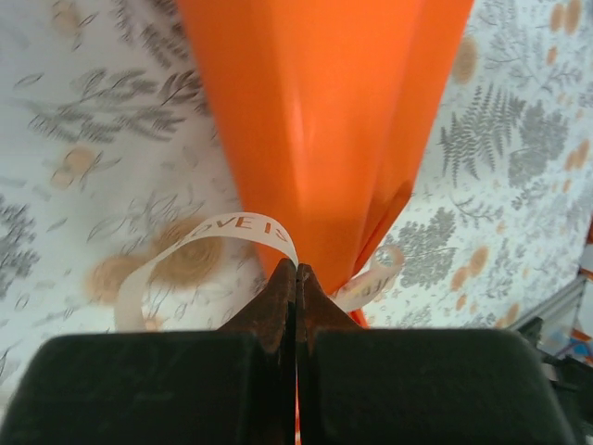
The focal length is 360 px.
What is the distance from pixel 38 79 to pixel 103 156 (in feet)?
0.135

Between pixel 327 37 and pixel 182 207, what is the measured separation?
4.96 inches

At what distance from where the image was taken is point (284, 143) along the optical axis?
5.94 inches

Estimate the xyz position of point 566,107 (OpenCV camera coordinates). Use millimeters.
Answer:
(360, -153, 473)

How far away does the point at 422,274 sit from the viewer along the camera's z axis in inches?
14.92

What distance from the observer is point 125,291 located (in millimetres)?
202

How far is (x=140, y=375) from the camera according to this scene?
1.24 inches

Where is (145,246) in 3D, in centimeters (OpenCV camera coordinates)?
(-8.4, 1.3, 20.6)

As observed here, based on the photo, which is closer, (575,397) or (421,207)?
(421,207)

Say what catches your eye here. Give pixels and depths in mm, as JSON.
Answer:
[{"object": "orange paper", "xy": [324, 120], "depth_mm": 150}]

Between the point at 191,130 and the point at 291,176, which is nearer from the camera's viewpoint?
the point at 291,176

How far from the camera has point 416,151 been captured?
0.667 ft

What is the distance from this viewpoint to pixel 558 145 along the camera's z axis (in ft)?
1.604

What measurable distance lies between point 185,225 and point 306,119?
108 mm

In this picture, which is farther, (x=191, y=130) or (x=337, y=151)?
(x=191, y=130)

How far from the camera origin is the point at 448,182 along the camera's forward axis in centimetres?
36.1

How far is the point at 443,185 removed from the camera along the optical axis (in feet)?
1.175

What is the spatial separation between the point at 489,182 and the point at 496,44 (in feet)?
0.469
